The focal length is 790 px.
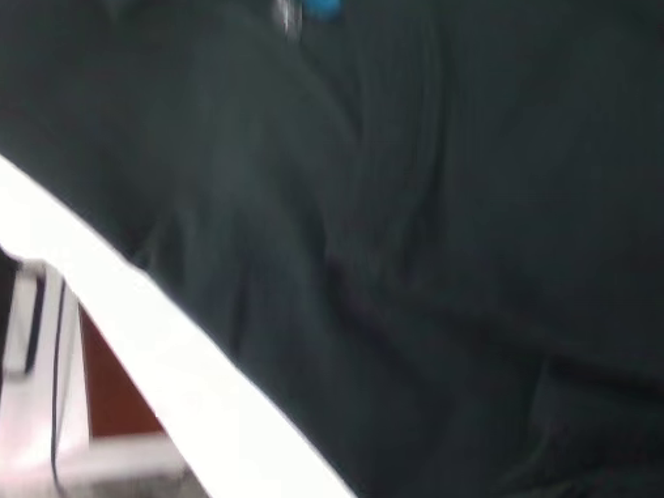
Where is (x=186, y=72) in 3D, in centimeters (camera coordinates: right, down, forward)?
(-7.0, -8.4, 37.8)

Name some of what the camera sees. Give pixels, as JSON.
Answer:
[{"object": "cable", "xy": [55, 439]}]

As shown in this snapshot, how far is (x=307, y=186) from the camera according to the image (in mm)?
321

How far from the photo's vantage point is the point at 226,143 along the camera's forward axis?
1.145 feet

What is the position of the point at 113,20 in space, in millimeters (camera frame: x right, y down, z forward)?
(-116, -121, 419)

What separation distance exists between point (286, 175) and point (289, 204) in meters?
0.013

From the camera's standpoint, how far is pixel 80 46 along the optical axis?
1.426 feet

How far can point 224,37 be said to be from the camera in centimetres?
36.4

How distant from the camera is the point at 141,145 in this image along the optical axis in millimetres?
391

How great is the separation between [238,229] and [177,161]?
0.193ft

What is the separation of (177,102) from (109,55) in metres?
0.067

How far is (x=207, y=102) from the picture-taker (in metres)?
0.363

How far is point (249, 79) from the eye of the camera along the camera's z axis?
34.9 cm

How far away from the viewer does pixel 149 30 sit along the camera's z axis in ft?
1.309
